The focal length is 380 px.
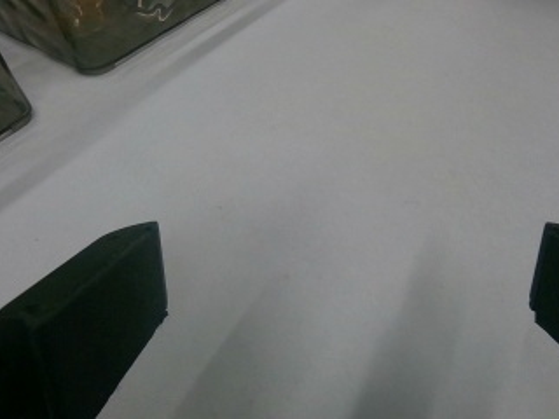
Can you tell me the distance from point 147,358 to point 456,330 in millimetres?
103

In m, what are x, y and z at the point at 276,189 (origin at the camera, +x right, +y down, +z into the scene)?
(-0.001, -0.009, 0.162)

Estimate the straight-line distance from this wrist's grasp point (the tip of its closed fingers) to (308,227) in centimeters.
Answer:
4.0

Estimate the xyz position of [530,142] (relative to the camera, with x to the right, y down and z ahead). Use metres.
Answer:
(0.131, -0.035, 0.187)

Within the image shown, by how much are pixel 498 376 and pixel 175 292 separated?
11.2 centimetres

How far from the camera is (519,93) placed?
21.2 centimetres

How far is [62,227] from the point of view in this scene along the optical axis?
148mm

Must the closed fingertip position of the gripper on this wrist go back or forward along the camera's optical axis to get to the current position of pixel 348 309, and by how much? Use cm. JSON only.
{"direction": "forward", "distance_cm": 1.9}

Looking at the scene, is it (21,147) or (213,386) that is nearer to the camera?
(213,386)

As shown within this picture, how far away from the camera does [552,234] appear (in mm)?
73

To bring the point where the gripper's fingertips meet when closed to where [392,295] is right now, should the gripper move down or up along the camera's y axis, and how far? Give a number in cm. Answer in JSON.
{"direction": "down", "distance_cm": 2.4}

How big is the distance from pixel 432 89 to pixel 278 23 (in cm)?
10.6

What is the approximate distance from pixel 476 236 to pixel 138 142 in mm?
152

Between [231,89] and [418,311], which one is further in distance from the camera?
[231,89]

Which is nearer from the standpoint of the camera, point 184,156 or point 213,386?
point 213,386

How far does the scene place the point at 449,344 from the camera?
0.125 meters

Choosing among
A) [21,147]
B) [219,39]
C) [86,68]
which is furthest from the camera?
[219,39]

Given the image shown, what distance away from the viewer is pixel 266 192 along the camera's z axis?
0.527ft

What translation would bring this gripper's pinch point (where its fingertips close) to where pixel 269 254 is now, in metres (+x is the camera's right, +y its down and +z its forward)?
(-0.023, 0.009, 0.031)

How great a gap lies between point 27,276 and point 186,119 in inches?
3.61

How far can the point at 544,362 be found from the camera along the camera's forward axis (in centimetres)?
12.2

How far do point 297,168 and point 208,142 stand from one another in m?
0.043

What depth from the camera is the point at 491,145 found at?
184 millimetres

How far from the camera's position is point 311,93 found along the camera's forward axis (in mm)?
201

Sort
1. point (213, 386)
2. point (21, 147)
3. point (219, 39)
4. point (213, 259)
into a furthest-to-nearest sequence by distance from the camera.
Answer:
point (219, 39) > point (21, 147) > point (213, 259) > point (213, 386)

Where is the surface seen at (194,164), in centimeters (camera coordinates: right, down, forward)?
(-3.6, -1.9, 16.8)

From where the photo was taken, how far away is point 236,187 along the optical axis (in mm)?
162
